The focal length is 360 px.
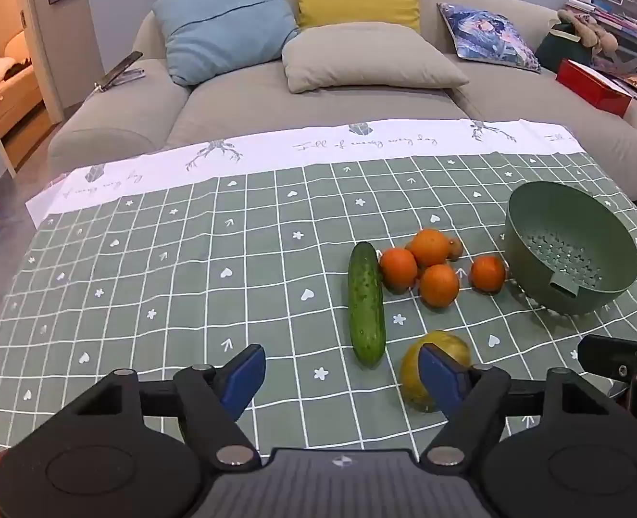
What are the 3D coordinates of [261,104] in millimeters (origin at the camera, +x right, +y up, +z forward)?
(-139, 364, 785)

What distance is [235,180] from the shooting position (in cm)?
57.6

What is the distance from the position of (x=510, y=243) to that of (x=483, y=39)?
3.271ft

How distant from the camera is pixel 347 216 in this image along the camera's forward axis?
0.494 metres

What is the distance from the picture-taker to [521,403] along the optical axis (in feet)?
0.269

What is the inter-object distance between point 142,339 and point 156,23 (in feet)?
3.917

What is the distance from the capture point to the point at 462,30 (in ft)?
3.231

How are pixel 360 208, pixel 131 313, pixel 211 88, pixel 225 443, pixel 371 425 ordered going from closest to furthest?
1. pixel 225 443
2. pixel 371 425
3. pixel 131 313
4. pixel 360 208
5. pixel 211 88

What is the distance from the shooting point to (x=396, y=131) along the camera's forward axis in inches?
26.57

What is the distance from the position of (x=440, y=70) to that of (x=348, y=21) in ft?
1.464

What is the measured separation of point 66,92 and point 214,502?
10.322 feet

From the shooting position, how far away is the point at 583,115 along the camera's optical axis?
787 mm

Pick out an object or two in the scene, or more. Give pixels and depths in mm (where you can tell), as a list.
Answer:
- yellow-green fruit (455,347)
- cucumber (366,303): 352 mm
- oranges (429,246): 380 mm
- bowl (572,246): 428 mm

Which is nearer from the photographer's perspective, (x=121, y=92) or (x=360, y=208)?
(x=360, y=208)

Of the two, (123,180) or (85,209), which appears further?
(123,180)

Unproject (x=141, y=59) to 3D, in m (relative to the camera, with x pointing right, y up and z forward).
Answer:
(-0.661, 0.730, 1.051)

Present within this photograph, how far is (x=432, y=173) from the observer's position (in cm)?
56.3

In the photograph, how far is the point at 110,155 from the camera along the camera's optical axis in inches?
27.23
